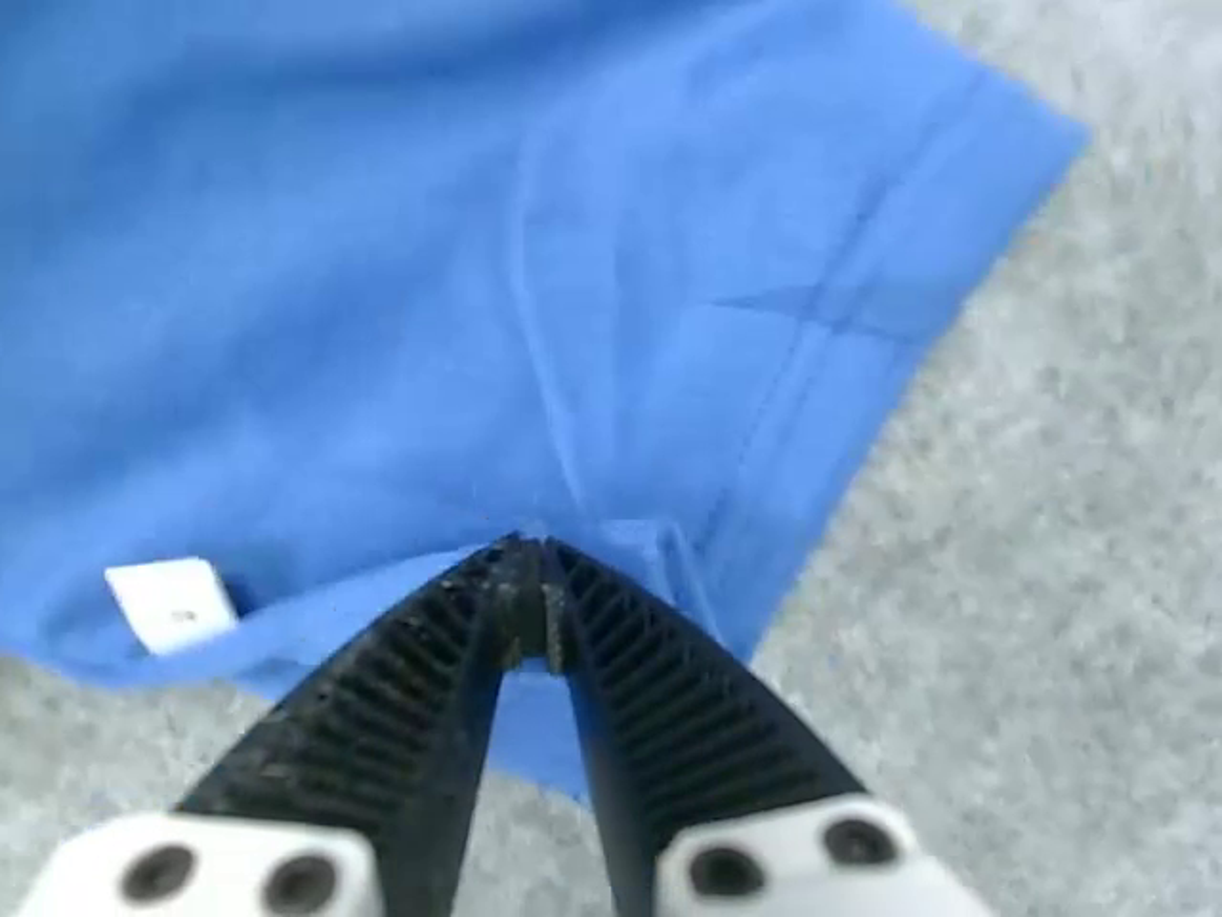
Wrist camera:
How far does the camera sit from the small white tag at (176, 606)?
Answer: Maybe 15.7cm.
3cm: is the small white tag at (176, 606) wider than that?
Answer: no
